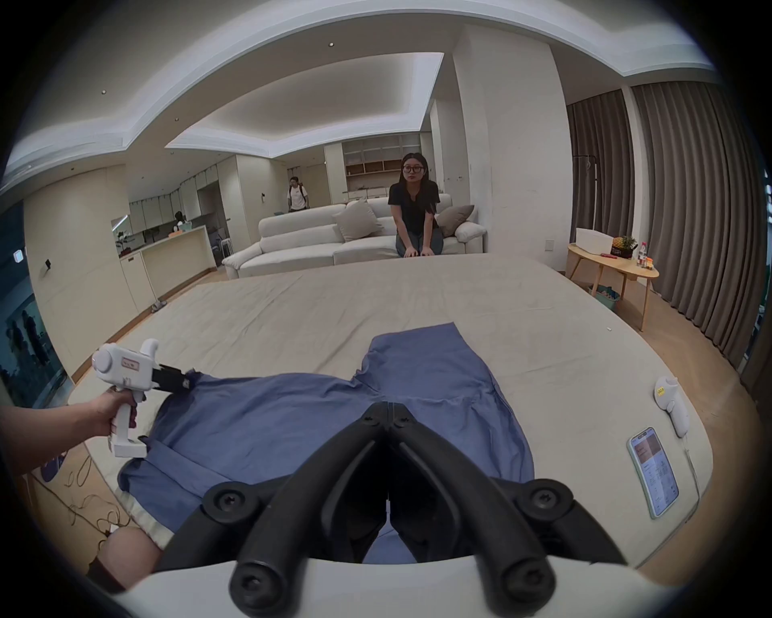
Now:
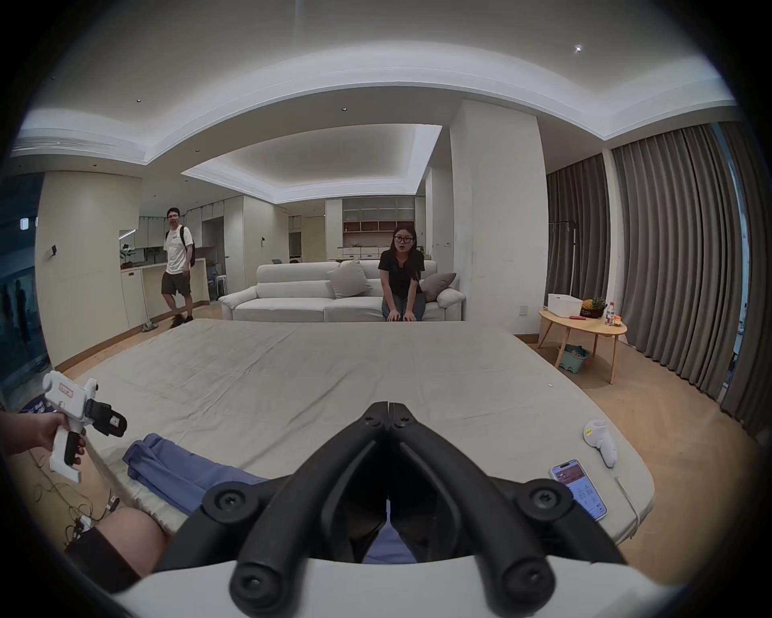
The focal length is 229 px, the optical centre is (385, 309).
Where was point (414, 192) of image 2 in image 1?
[418, 128]
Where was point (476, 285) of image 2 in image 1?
[498, 216]
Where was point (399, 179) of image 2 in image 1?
[401, 115]
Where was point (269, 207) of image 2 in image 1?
[265, 162]
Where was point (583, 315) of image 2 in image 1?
[613, 254]
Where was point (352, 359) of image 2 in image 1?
[368, 302]
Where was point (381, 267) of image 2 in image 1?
[392, 202]
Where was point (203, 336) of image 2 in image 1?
[201, 301]
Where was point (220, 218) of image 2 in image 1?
[215, 182]
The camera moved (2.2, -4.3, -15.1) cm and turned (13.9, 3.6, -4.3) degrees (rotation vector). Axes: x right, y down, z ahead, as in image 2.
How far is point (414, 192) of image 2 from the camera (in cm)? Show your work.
In image 1: (418, 128)
Lens distortion: too large to triangulate
Depth by eye ~ 509.7 cm
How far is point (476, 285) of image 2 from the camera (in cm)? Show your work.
In image 1: (498, 216)
Lens distortion: too large to triangulate
Depth by eye ~ 188.6 cm
